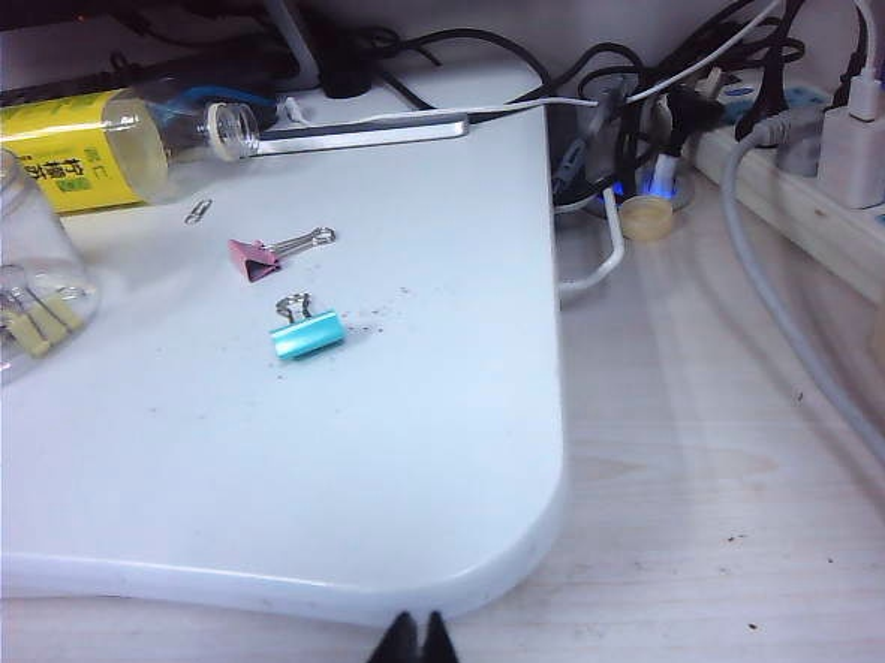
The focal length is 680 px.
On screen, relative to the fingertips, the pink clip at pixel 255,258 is higher.
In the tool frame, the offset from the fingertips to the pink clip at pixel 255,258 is 104 millimetres to the left, 45 millimetres down and 232 millimetres forward.
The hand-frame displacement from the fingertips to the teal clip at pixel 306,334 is 64 millimetres to the left, 47 millimetres down and 162 millimetres forward.
